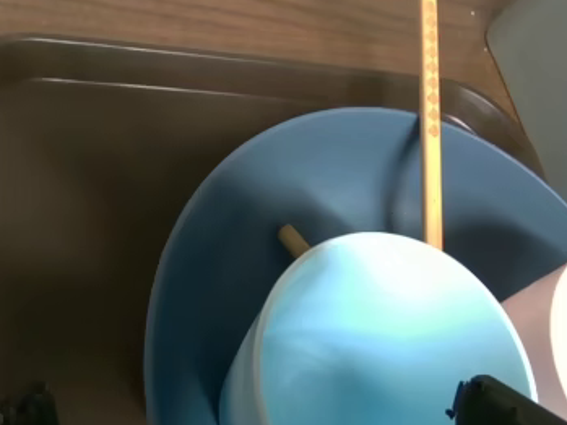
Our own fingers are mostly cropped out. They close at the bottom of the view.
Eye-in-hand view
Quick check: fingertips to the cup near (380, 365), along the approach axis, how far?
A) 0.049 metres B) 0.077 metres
B
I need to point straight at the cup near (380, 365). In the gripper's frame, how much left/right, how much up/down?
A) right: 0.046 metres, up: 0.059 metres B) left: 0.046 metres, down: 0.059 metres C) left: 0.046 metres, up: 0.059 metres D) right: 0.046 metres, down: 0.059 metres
D
